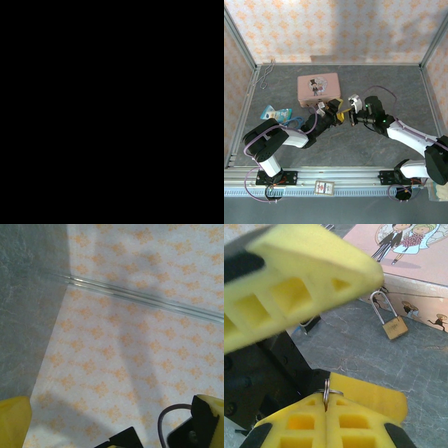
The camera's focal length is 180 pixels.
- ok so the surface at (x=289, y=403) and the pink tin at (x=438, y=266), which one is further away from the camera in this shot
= pink tin at (x=438, y=266)
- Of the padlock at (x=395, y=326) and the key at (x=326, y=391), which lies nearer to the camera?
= key
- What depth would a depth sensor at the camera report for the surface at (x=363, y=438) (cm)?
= 6.0
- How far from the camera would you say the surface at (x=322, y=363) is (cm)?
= 30.5
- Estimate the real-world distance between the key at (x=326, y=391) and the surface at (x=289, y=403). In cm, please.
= 5.3
